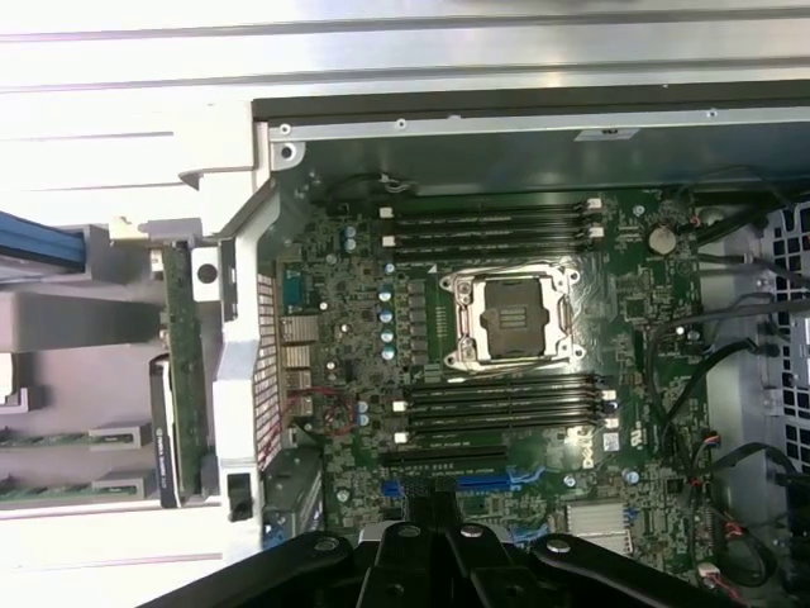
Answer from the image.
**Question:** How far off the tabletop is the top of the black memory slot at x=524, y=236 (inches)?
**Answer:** 0.7

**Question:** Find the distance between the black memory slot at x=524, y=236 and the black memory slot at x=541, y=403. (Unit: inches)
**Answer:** 4.8

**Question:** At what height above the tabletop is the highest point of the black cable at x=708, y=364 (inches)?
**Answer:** 0.9

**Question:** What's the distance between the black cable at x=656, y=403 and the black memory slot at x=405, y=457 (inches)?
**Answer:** 7.3

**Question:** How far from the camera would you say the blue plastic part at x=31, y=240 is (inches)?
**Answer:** 11.3

